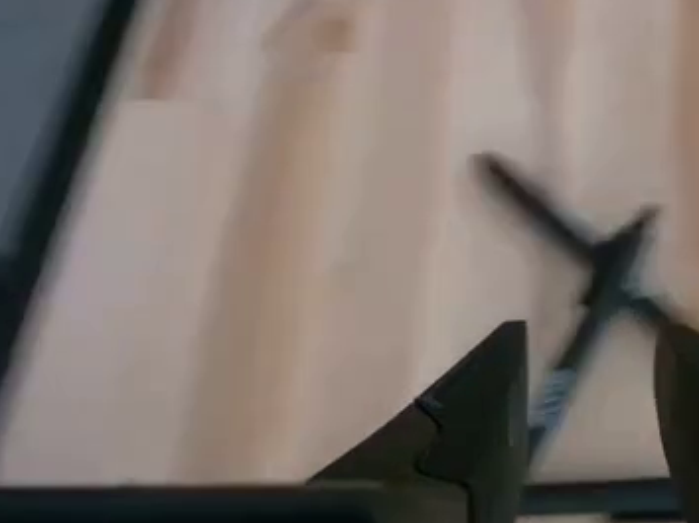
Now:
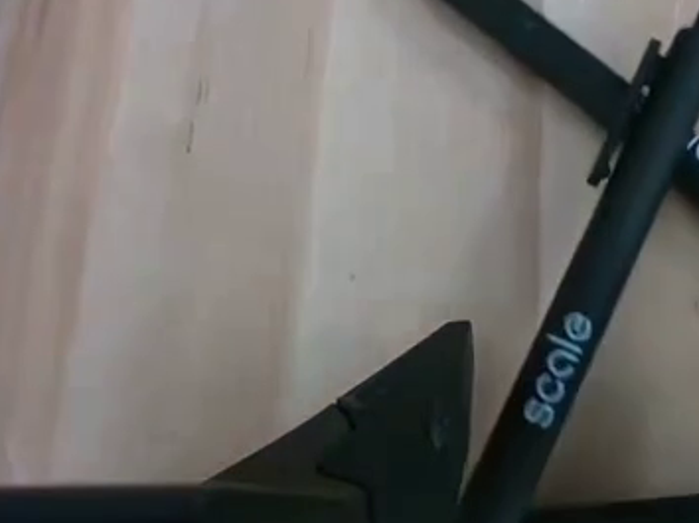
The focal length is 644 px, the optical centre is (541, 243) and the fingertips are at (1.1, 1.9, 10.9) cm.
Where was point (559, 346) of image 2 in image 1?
[556, 384]
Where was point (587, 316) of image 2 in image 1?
[574, 370]
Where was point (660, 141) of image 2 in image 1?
[620, 284]
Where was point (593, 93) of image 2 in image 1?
[585, 252]
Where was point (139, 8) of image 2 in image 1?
[326, 190]
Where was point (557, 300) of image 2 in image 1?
[560, 363]
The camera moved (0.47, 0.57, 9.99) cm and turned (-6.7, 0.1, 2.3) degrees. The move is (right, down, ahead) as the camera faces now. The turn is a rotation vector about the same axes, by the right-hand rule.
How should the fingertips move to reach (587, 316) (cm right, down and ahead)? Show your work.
Match in image 1: (574, 370)
Lens distortion: small, but there's too little parallax to triangulate reliably
Depth by eye: about 10.0 cm
Right of the camera = (x - centre x) * depth / focal length = (587 - 541) * 10.0 / 644 = 0.7 cm
Down from the camera = (y - centre y) * depth / focal length = (316 - 243) * 10.0 / 644 = 1.1 cm
Offset = (right, down, depth) - fingertips = (0.7, 1.1, 10.0) - (1.1, 1.9, 10.9) = (-0.4, -0.8, -0.9) cm
Between the fingers? yes
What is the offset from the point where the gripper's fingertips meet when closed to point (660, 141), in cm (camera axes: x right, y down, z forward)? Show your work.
Match in image 1: (620, 284)
Lens distortion: small
Corrected for the turn = (620, 284) rotated by (6.7, -0.1, -2.3) degrees = (619, 205)
Parallax in y = 205 - 141 = 64 px
Pixels from centre = 205 - 243 = -38 px
Depth = (focal length * move down - pixels from centre * move ahead) / parallax = (644 * 0.57 - (-38) * 9.99) / 64 = (367.08 - (-379.62)) / 64 = 746.7 / 64 = 11.7 cm
Right of the camera = (x - centre x) * depth / focal length = (660 - 541) * 11.7 / 644 = 2.2 cm
Down from the camera = (y - centre y) * depth / focal length = (141 - 243) * 11.7 / 644 = -1.9 cm
Offset = (right, down, depth) - fingertips = (2.2, -1.9, 11.7) - (1.1, 1.9, 10.9) = (1.1, -3.8, 0.8) cm
Between the fingers? no
